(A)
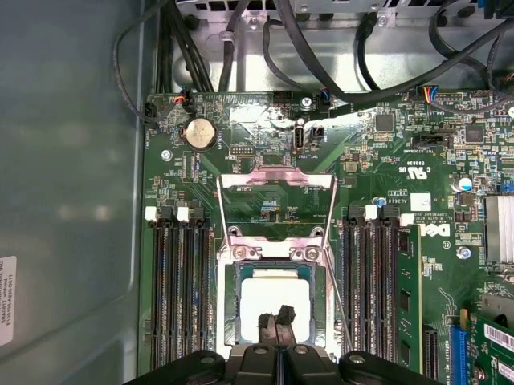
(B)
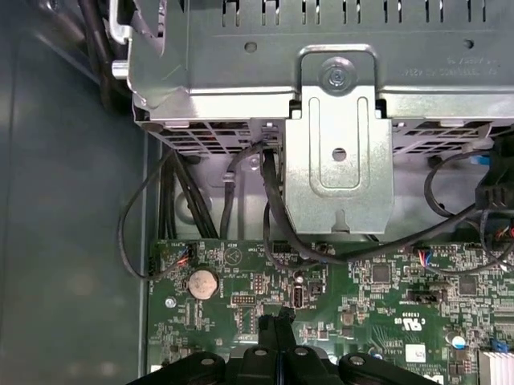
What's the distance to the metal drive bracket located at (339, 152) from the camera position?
14.6 cm
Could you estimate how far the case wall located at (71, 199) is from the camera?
14.7 cm
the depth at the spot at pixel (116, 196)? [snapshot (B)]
18.9 cm
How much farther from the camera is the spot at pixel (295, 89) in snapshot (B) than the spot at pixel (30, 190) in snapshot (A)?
2.9 cm
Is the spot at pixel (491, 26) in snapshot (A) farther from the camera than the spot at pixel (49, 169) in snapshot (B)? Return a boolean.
True
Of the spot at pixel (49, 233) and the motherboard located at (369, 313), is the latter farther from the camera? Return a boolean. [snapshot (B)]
True
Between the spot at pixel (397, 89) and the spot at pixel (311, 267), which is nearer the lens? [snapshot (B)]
The spot at pixel (397, 89)
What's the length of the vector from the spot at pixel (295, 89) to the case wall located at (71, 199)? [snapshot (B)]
11.7 cm
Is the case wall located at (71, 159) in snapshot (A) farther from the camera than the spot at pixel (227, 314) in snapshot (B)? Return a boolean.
False
